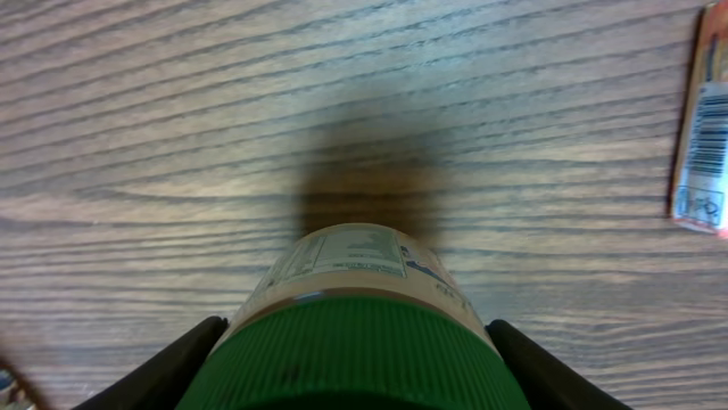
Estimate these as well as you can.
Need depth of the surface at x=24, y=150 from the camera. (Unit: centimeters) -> approximately 15.7 cm
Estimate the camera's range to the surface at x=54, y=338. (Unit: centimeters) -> approximately 17.2 cm
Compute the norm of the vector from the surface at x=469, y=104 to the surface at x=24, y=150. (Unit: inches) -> approximately 7.3 in
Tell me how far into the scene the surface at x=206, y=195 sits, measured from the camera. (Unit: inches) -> approximately 6.0 in
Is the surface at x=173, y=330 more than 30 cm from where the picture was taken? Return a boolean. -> false
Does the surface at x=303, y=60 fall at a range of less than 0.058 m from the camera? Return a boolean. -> false
